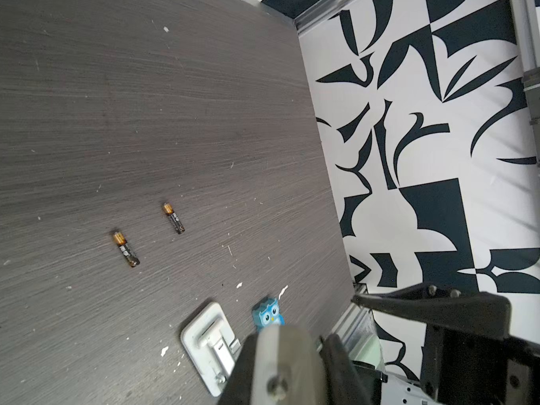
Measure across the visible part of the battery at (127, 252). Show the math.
True span ≈ 4.5 cm
Endpoints: (114, 231), (136, 265)
Apparent span = √((136 - 114)² + (265 - 231)²) = 40 px
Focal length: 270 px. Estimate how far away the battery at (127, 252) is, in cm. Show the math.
Distance = focal length × true span / apparent span = 270 × 4.5 / 40 = 30.4 cm
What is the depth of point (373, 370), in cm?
47.3
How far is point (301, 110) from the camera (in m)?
0.665
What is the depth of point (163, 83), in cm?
38.4
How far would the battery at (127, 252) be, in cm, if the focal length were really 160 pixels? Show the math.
Distance = focal length × true span / apparent span = 160 × 4.5 / 40 = 18.0 cm
